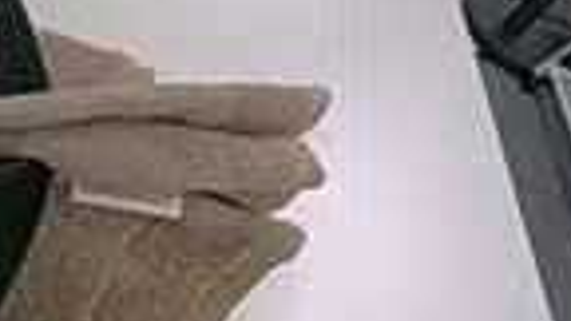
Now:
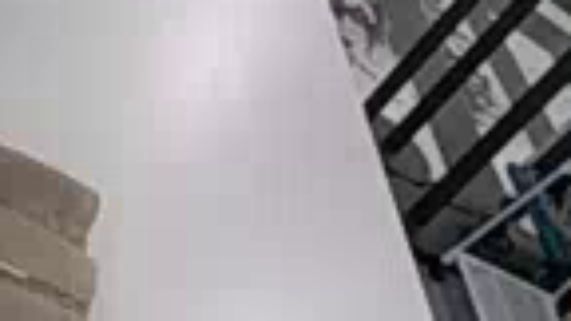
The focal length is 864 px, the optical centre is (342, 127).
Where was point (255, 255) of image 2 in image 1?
[325, 85]
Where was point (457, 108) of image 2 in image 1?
out of view
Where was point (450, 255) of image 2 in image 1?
[542, 68]
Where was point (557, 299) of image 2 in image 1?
out of view
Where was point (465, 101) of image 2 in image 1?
out of view
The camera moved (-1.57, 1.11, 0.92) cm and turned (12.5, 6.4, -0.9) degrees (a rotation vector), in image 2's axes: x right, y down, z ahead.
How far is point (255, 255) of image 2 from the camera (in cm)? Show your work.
Match in image 1: (325, 85)
Lens distortion: small
Corrected for the turn = (325, 85) rotated by (-12.5, -6.4, 0.9) degrees = (226, 275)
Disparity in x = 226 − 255 = -29 px
Pixels from centre = 226 − 342 = -116 px
Depth = (focal length × move right − pixels from centre × move ahead) / disparity = (864 × (-1.57) − (-116) × 0.92) / (-29) = (-1356.48 − (-106.72)) / (-29) = -1249.76 / (-29) = 43.1 cm
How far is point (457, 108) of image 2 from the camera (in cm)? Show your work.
Match in image 1: out of view, so can't triangulate
Depth ≈ 336.0 cm
